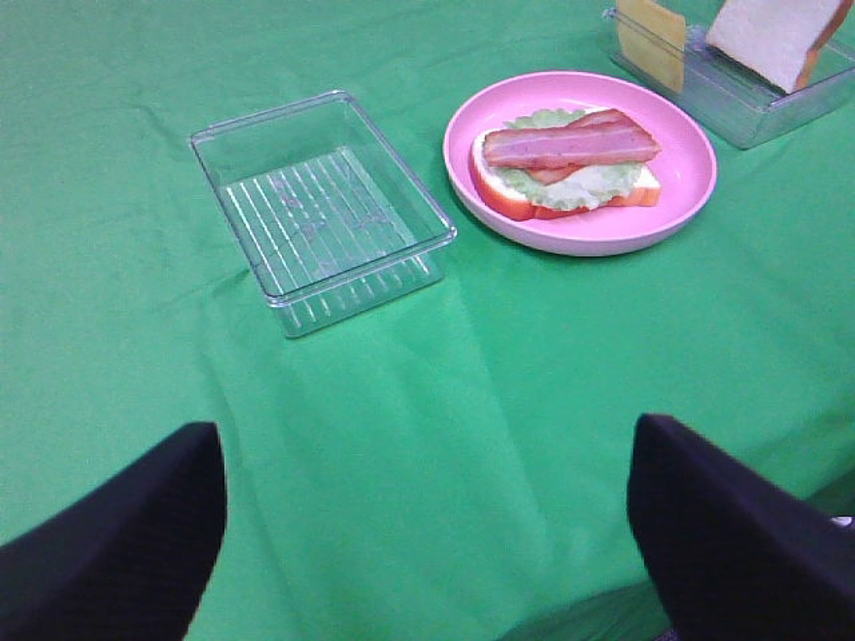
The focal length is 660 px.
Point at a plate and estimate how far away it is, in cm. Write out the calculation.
Position in the image: (684, 167)
Opposite edges: (445, 163), (715, 163)
Apparent span = 715 − 445 = 270 px
Actual span ≈ 20.7 cm
Depth = focal length × actual span / apparent span = 660 × 20.7 / 270 = 50.6 cm
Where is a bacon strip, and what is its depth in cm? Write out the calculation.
Position in the image: (607, 136)
Opposite edges: (483, 148), (648, 133)
Apparent span = √((648 − 483)² + (148 − 133)²) = 166 px
Actual span ≈ 13.1 cm
Depth = focal length × actual span / apparent span = 660 × 13.1 / 166 = 52.1 cm
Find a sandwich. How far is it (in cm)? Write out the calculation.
Position in the image: (556, 163)
Opposite edges: (470, 169), (654, 157)
Apparent span = √((654 − 470)² + (169 − 157)²) = 184 px
Actual span ≈ 14.2 cm
Depth = focal length × actual span / apparent span = 660 × 14.2 / 184 = 50.9 cm
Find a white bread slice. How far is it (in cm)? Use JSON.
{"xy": [776, 36], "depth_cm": 60.7}
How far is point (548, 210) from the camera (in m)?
0.493
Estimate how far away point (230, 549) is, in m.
0.350
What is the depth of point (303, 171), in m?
0.550
